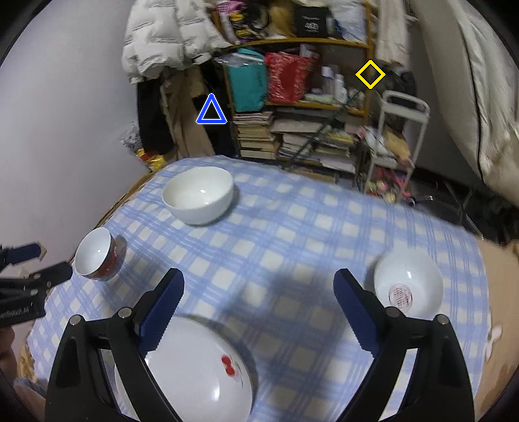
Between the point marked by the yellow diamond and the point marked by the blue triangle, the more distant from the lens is the point marked by the blue triangle.
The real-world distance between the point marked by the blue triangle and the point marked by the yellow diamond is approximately eighty-six centimetres.
